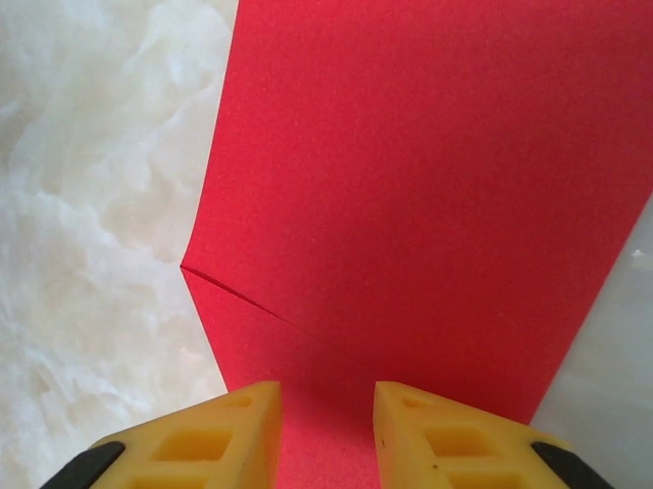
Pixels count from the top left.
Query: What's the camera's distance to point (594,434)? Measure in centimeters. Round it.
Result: 8 centimeters
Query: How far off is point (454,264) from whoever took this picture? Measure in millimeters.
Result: 84 millimeters
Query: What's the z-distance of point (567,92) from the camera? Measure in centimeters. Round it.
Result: 7 centimeters
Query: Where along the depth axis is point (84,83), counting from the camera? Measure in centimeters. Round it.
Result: 13 centimeters
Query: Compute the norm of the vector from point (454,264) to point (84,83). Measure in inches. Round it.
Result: 5 inches
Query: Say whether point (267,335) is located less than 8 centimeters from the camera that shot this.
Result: no
